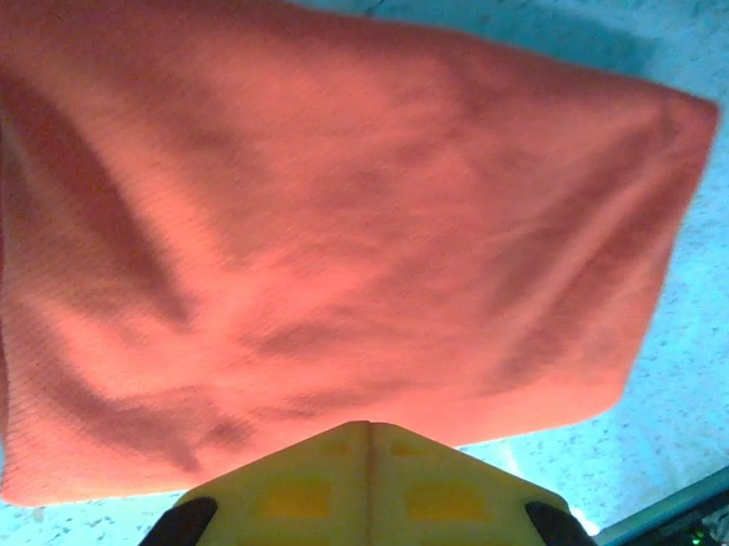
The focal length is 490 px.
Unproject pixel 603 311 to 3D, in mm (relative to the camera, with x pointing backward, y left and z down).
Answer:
(-183, -90, 14)

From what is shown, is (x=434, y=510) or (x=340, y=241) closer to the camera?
(x=434, y=510)

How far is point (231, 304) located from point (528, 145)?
0.093 meters

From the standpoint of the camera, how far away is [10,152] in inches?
4.05

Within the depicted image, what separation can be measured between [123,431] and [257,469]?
0.075 meters

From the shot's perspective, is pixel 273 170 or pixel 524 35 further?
pixel 524 35

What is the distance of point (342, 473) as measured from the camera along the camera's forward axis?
70 millimetres

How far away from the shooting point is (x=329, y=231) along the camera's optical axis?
0.401 ft

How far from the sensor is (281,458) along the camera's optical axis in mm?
74

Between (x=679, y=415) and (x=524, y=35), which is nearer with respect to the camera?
(x=524, y=35)

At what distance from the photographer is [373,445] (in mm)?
78

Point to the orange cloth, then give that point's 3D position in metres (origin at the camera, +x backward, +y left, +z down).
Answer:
[339, 222], at (-0.123, 0.006, -0.013)

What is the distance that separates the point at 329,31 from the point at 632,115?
10.9cm

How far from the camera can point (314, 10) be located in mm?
104

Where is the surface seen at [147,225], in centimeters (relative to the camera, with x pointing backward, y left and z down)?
(-10.4, 4.7, -1.0)

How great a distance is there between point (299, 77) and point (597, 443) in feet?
0.922

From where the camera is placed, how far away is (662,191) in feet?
0.592

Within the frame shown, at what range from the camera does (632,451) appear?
314 mm
